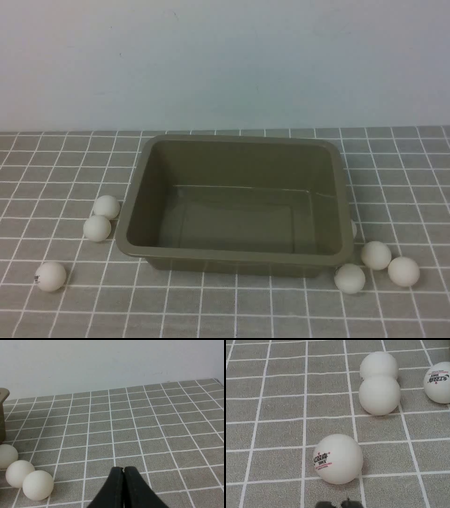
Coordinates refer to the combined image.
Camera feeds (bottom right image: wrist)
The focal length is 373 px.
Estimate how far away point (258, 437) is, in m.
0.339
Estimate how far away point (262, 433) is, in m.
0.343
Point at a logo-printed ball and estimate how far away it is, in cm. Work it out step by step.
Position in the image: (338, 458)
Edges: (315, 448), (360, 470)
Size in pixels = √((360 - 315)² + (470 - 448)²) = 50 px
Physical size ≈ 3.9 cm
Depth = focal length × physical size / size in pixels = 373 × 3.9 / 50 = 29.1 cm
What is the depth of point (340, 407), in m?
0.369
